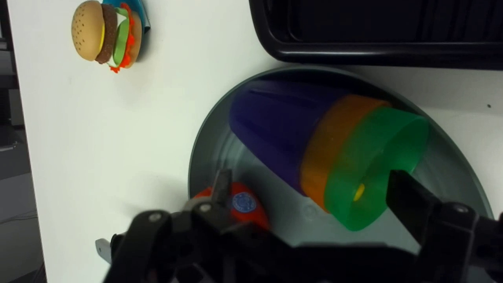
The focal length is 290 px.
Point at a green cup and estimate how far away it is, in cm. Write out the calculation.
Pixel: (385, 144)
Endpoints: (335, 217), (409, 112)
Span in pixels = √((409 − 335)² + (217 − 112)²) = 128 px
Physical span ≈ 7.2 cm
Depth = focal length × physical span / span in pixels = 290 × 7.2 / 128 = 16.3 cm
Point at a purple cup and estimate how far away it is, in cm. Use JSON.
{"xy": [278, 108], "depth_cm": 19.4}
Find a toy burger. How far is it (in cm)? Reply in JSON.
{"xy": [107, 26], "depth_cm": 31.5}
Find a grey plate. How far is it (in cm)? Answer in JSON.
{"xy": [303, 225], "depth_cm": 26.1}
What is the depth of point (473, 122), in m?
0.180
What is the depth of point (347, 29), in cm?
21.4
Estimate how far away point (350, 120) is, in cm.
16.2
